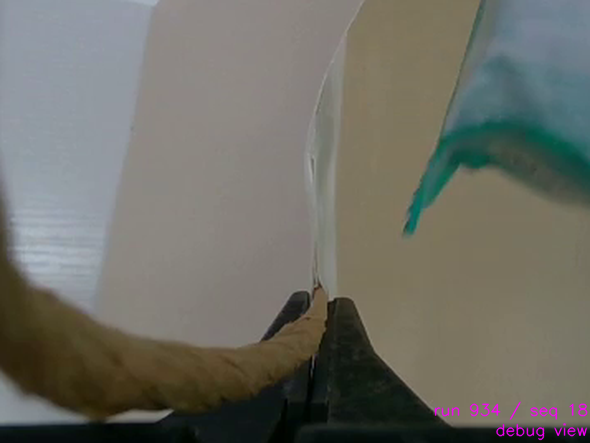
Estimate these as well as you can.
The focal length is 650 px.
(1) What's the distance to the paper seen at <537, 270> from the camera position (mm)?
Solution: Looks like 182 millimeters.
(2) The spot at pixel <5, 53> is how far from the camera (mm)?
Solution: I'd say 362 millimeters.
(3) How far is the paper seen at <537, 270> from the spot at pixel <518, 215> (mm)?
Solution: About 17 millimeters.
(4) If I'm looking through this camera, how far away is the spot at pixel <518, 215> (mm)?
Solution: Depth: 182 millimeters.
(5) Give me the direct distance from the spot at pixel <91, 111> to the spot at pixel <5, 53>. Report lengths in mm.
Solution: Straight line: 52 millimeters.
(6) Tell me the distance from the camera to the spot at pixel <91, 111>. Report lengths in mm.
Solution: Close to 375 millimeters.
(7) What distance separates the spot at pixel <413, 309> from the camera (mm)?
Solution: It's roughly 189 millimeters from the lens.
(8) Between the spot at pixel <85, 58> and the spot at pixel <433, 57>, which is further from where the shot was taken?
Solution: Looks like the spot at pixel <85, 58>.
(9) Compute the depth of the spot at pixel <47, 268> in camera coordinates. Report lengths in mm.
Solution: Around 359 millimeters.
